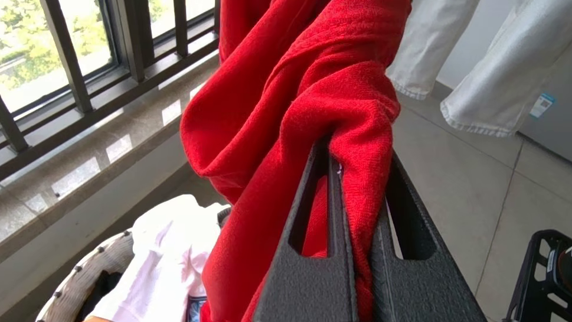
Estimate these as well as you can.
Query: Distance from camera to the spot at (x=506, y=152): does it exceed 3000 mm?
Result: no
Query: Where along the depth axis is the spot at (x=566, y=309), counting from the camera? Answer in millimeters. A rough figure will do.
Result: 501
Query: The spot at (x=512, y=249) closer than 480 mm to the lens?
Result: no
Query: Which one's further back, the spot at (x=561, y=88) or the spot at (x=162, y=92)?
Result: spot at (x=561, y=88)
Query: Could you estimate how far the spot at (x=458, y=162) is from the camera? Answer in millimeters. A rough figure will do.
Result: 1276
